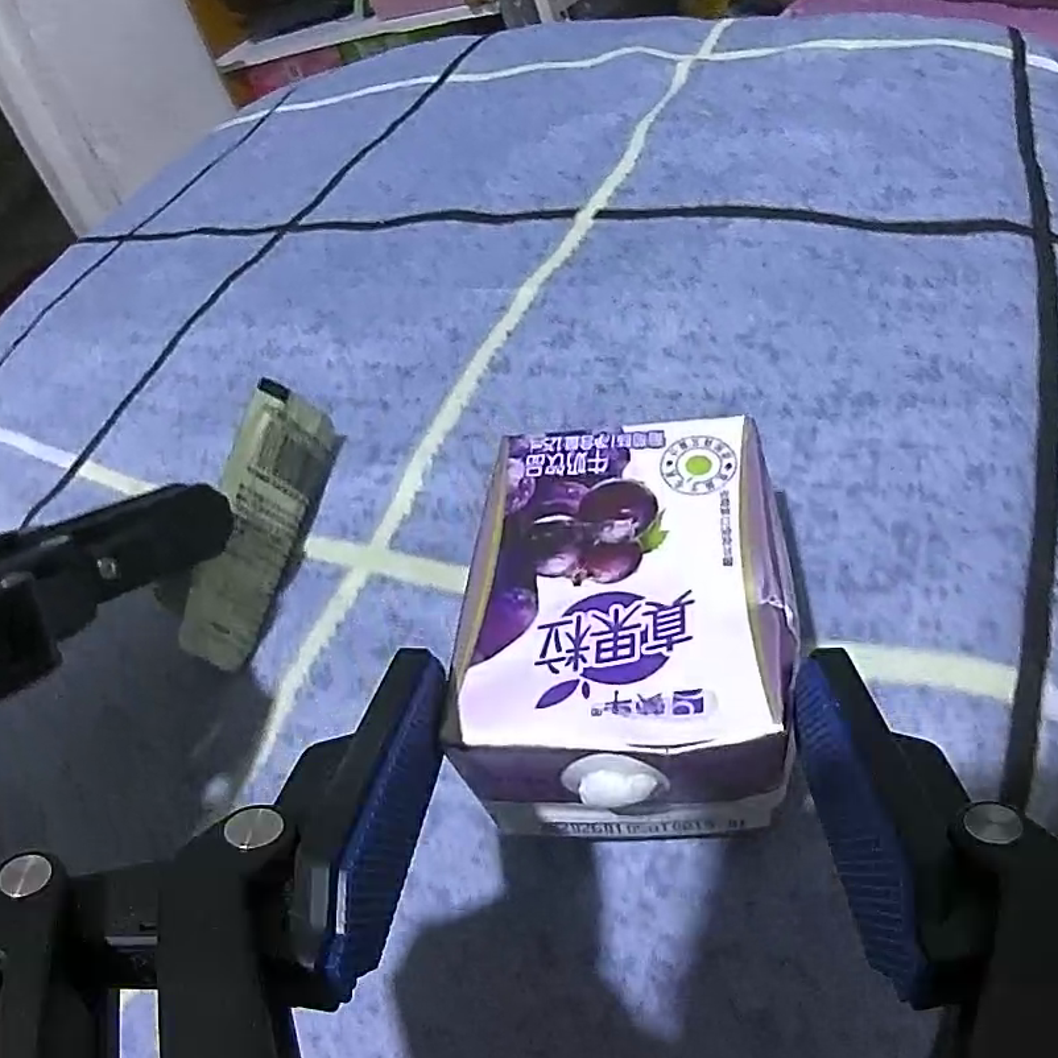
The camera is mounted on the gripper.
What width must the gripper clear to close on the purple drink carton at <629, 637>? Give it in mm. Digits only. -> 53
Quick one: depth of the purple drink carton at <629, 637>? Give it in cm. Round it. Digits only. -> 12
